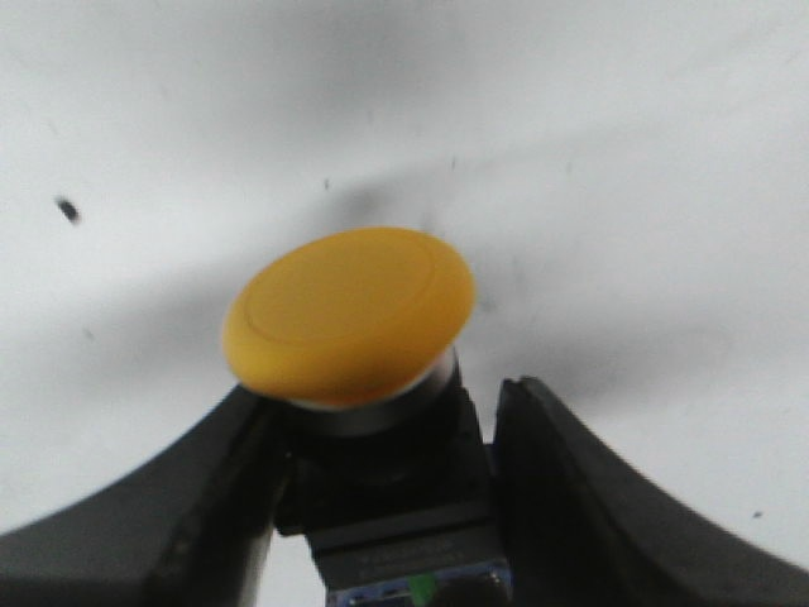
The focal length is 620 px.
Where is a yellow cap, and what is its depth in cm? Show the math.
Pixel: (352, 315)
Endpoints: (227, 356), (472, 282)
Size in the image = sqrt((472 - 227)**2 + (356 - 282)**2) = 256 px
Real size ~ 4.3 cm
Depth = focal length * real size / size in the image = 620 * 4.3 / 256 = 10.4 cm
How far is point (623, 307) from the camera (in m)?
0.172
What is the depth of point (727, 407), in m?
0.183
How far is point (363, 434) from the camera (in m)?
0.101
